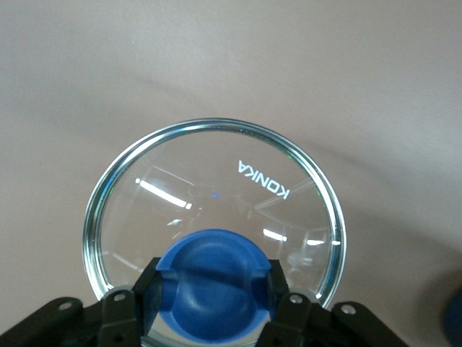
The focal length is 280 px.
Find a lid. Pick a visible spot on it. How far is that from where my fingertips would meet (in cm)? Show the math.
Where the fingertips would meet: pixel (215, 282), depth ≈ 16.4 cm
Lid: pixel (195, 188), depth ≈ 40.0 cm
Forward = object depth − fingertip depth = 40.0 − 16.4 = 23.6 cm
Right of the fingertips ≈ -4.4 cm
Down from the fingertips ≈ -4.6 cm
Total distance = √(forward² + right² + down²) = √(23.6² + (-4.4)² + (-4.6)²) = 24.4 cm
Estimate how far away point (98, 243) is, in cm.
17.8
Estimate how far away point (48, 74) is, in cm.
41.3
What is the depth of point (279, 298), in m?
0.120
